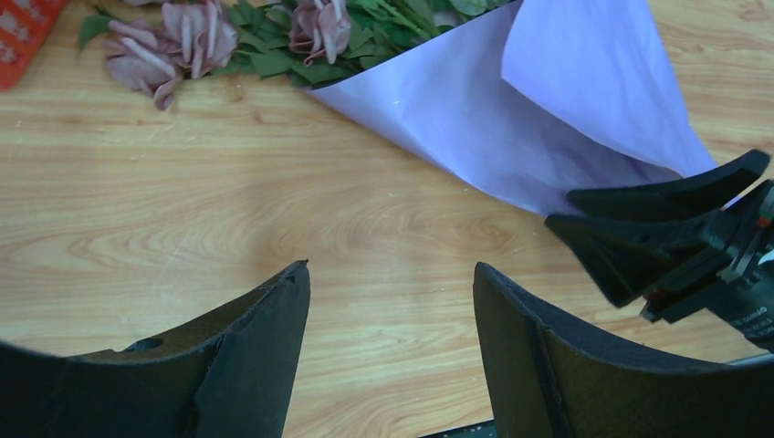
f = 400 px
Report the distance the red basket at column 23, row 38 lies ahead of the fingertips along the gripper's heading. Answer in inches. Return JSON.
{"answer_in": 5.4}
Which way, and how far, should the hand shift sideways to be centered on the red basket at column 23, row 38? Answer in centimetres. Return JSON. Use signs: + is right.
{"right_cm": -20.7}
